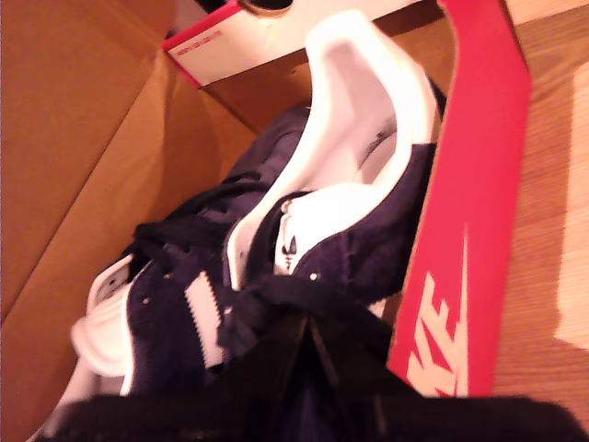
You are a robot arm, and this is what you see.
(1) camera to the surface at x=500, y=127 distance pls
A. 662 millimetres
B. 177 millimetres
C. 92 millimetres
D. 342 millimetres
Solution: B
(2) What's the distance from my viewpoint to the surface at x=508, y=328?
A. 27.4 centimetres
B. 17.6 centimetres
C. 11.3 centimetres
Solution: B
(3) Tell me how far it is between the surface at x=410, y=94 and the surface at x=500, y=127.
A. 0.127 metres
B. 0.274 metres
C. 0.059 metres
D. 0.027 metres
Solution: C
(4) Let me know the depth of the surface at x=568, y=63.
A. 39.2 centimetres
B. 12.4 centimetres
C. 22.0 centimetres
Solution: C
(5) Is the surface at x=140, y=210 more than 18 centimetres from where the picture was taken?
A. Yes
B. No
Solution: A
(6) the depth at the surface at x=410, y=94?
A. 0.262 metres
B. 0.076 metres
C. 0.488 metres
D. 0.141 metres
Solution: D
